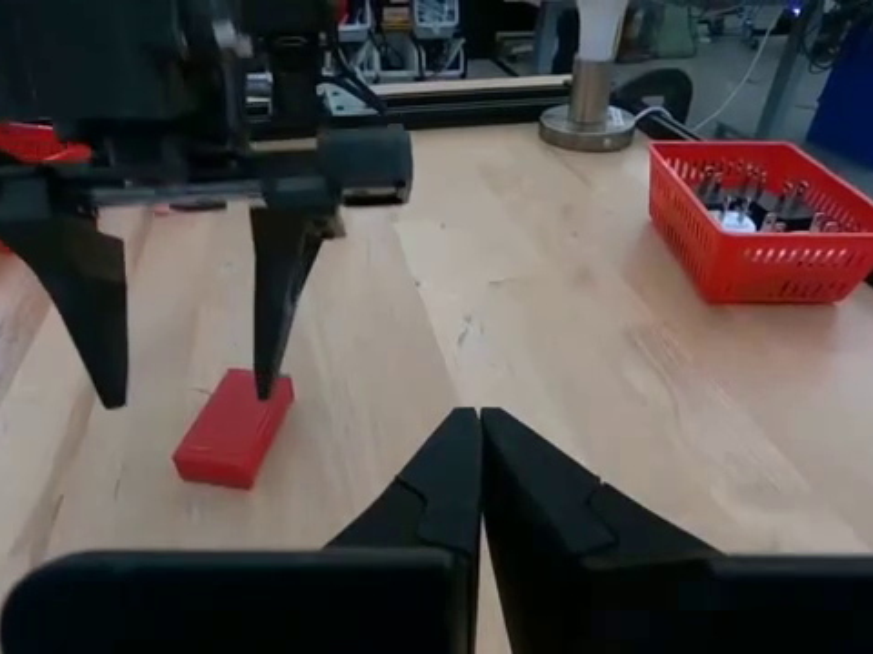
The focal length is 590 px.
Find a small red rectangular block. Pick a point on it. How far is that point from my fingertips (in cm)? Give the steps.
Where the fingertips would meet: at (477, 430), depth ≈ 10.9 cm
Small red rectangular block: at (220, 453), depth ≈ 26.2 cm
Forward = object depth - fingertip depth = 26.2 - 10.9 = 15.3 cm
Right of the fingertips ≈ -9.9 cm
Down from the fingertips ≈ 3.6 cm
Straight-line distance = √(forward² + right² + down²) = √(15.3² + (-9.9)² + 3.6²) = 18.6 cm
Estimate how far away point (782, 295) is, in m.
0.369
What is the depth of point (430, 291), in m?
0.390
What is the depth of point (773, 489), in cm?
26.3
